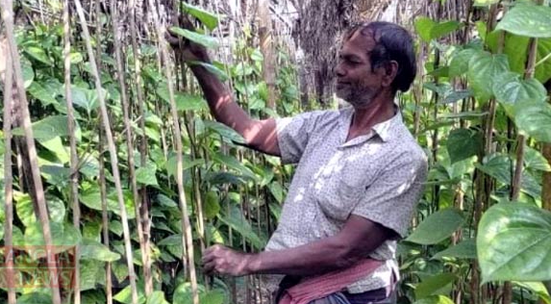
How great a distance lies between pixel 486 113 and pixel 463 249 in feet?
0.67

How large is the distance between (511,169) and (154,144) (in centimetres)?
138

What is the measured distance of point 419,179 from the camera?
1.08 m

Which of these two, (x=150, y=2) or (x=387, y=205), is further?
(x=387, y=205)

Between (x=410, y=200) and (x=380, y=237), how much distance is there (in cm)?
9

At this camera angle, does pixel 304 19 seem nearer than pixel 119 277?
No

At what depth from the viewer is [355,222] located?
1.02 metres

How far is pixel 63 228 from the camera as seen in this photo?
2.27ft

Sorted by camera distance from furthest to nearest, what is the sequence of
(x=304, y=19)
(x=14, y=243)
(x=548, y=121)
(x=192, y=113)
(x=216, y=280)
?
1. (x=304, y=19)
2. (x=216, y=280)
3. (x=192, y=113)
4. (x=14, y=243)
5. (x=548, y=121)

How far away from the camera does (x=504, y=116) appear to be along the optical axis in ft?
3.05

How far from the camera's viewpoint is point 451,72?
32.8 inches

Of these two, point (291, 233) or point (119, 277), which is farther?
point (119, 277)

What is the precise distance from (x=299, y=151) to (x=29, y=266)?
698mm

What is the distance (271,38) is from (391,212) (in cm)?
248

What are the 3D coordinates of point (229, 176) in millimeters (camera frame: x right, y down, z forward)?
(-87, 47, 1073)

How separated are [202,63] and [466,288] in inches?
30.6

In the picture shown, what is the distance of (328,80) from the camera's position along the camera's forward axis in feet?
15.5

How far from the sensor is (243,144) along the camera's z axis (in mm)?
1212

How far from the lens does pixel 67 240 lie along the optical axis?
68 cm

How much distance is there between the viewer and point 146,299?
32.3 inches

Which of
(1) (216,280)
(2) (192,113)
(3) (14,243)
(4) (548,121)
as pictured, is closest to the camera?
(4) (548,121)

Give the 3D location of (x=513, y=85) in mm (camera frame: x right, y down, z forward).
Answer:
(277, -78, 642)

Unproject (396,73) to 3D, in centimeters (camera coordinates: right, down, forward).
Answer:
(24, -16, 112)
